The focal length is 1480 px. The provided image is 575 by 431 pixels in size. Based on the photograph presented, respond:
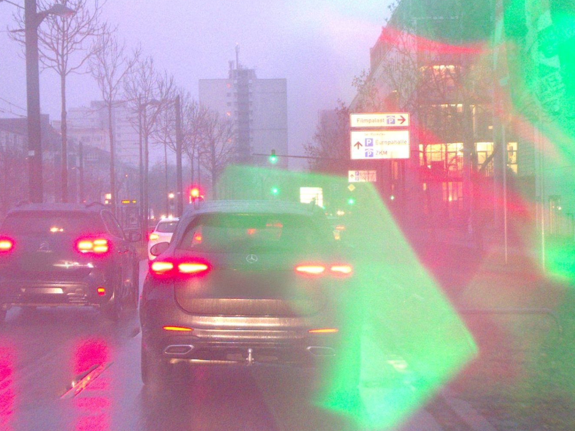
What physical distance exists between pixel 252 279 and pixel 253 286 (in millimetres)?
67

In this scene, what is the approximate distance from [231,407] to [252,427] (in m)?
0.23

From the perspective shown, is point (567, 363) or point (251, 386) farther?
point (567, 363)

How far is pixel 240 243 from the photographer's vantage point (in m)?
11.5

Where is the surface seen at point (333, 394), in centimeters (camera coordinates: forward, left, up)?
(1150, -36, -139)

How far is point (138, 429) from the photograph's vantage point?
37.2 feet

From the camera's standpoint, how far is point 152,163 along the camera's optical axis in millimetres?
11478

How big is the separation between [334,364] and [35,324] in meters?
8.68

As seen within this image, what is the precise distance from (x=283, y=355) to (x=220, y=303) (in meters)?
0.63

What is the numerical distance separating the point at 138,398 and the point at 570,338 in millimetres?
5969

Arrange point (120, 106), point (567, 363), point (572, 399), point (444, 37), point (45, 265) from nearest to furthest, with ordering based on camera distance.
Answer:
1. point (572, 399)
2. point (567, 363)
3. point (45, 265)
4. point (444, 37)
5. point (120, 106)

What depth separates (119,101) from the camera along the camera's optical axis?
54719 mm

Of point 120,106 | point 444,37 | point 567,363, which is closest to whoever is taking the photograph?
point 567,363

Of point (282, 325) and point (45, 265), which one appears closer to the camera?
point (282, 325)

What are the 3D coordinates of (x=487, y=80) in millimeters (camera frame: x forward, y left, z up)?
(48691, -6597, 4423)

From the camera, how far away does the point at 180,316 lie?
11.6 meters

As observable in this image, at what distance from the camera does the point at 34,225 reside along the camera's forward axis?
1929cm

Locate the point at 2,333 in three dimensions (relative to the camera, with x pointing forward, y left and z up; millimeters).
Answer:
(19161, 3697, -1527)

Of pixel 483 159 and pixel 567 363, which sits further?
pixel 483 159

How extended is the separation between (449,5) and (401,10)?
160 centimetres

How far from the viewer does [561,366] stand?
13.5 meters

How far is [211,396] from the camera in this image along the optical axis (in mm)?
11447

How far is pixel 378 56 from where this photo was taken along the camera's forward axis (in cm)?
4895
